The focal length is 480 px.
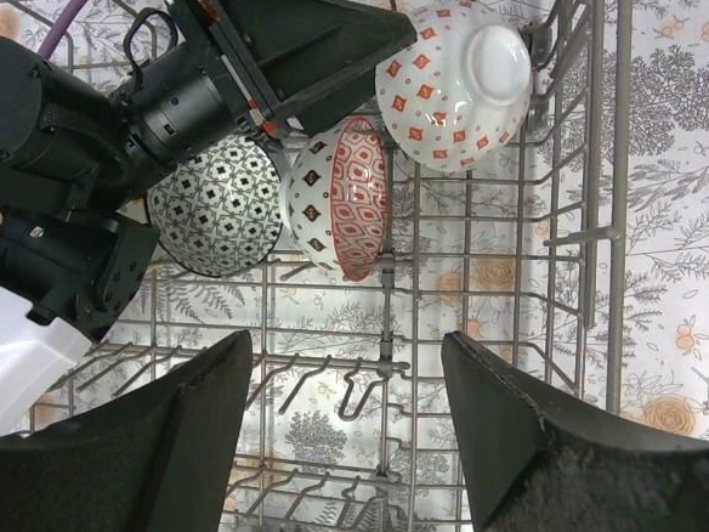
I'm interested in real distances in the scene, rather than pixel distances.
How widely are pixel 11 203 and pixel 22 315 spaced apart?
0.066 m

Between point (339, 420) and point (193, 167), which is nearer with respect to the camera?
point (193, 167)

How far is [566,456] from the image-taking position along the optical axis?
64mm

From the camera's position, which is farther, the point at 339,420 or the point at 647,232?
the point at 339,420

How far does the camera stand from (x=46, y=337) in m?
0.256

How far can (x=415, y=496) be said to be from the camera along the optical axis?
434 mm

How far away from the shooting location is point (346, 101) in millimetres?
336

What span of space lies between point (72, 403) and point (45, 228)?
0.315 meters

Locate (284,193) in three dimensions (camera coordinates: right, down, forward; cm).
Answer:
(-4.9, -5.1, 33.5)

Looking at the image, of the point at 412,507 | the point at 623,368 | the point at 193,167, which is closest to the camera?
the point at 193,167

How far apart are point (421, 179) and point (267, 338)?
8.11 inches

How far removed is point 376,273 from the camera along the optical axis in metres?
0.430

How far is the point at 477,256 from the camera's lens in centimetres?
41.2

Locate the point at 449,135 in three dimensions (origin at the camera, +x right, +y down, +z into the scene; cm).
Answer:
(6.0, -8.3, 30.3)

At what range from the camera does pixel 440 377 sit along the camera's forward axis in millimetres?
424

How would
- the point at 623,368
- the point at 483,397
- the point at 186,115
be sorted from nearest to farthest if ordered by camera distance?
the point at 483,397 < the point at 186,115 < the point at 623,368

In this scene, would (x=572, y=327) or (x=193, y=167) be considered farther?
(x=572, y=327)

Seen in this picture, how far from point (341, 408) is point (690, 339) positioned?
300 millimetres

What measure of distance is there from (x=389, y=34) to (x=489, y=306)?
9.92 inches

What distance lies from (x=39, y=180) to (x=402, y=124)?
209 millimetres

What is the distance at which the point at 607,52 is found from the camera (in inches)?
15.33

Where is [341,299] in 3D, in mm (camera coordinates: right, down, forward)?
(-12, 31, 438)

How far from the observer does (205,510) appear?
101 millimetres
